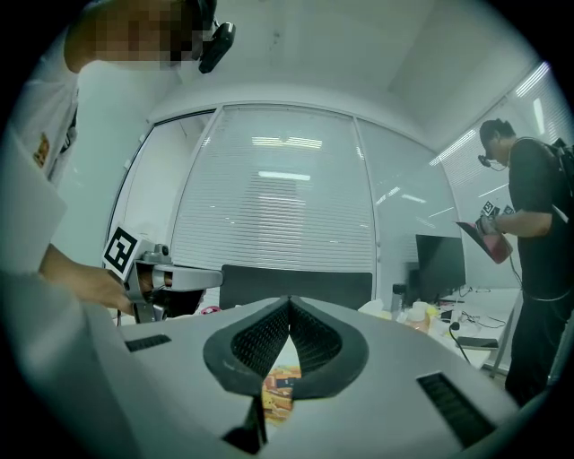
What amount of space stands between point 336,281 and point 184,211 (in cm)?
98.4

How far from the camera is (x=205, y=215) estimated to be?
2.374 ft

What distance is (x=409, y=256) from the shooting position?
0.757 meters

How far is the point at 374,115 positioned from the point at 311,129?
872 mm

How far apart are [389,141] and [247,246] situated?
1584 mm

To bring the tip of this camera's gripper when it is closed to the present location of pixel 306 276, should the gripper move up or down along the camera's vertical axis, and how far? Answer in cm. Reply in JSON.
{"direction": "down", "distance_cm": 18.4}

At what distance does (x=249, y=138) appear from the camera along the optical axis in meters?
0.883

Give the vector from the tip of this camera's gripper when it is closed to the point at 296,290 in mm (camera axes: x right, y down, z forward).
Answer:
(45, 253, 533)

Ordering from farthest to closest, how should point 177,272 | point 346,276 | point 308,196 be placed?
point 308,196 > point 346,276 > point 177,272

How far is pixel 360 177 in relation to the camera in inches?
33.78

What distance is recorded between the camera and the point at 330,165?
34.00 inches

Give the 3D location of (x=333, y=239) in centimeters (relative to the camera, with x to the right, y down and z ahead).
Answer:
(25.0, 5.8, 74.0)

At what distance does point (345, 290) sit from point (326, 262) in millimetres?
183

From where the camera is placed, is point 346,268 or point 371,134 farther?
point 371,134

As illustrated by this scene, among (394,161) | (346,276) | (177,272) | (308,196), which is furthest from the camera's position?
(394,161)

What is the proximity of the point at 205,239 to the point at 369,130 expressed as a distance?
1638mm

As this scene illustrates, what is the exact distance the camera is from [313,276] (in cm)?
65.7

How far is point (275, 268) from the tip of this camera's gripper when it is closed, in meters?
0.596

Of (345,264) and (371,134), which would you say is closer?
(345,264)

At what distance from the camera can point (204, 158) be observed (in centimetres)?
81.9

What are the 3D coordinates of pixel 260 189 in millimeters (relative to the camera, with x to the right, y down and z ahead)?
(-169, -240, 783)

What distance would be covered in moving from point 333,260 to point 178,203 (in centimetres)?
100.9

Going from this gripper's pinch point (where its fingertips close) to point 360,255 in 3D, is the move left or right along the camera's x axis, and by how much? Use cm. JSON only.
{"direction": "right", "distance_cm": 42.2}

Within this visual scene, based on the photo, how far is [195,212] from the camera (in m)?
0.725

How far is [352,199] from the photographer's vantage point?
2.660 ft

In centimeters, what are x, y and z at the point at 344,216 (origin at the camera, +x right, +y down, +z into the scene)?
(33.8, -7.9, 77.8)

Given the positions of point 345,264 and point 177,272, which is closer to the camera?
point 177,272
